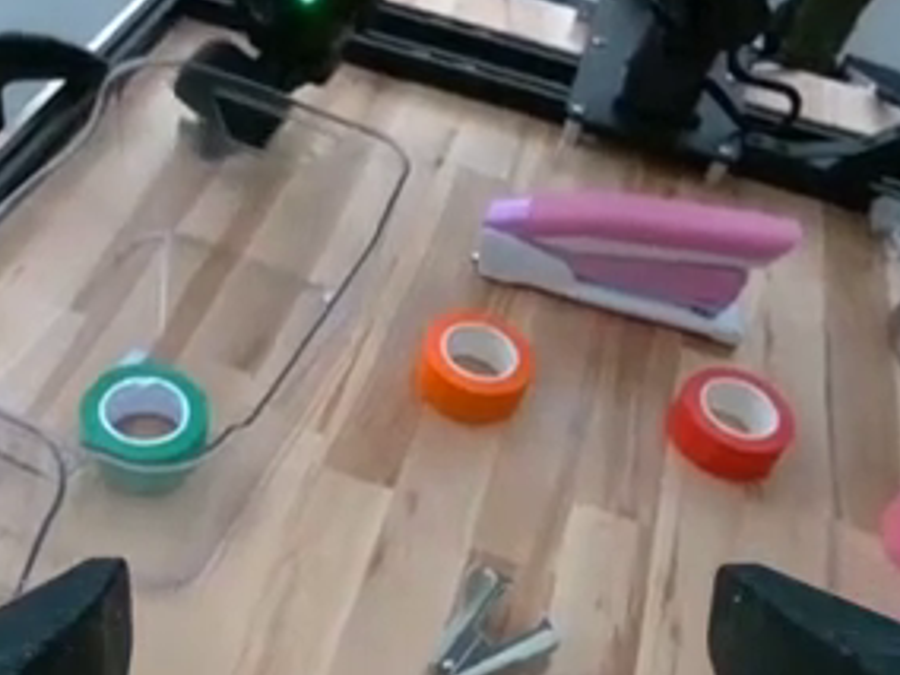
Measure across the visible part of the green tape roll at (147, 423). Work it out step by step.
Real span ≈ 5.9 cm
Edge pixels: (80, 427), (207, 427)
Span in the image = 207 - 80 = 127 px
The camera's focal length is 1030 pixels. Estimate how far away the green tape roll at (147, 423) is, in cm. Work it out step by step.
Depth = focal length * real span / span in the image = 1030 * 5.9 / 127 = 47.9 cm
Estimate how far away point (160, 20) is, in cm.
76.3
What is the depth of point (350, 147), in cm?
70.6
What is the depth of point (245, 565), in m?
0.479
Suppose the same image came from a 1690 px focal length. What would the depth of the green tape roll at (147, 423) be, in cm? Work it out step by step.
Depth = focal length * real span / span in the image = 1690 * 5.9 / 127 = 78.5 cm
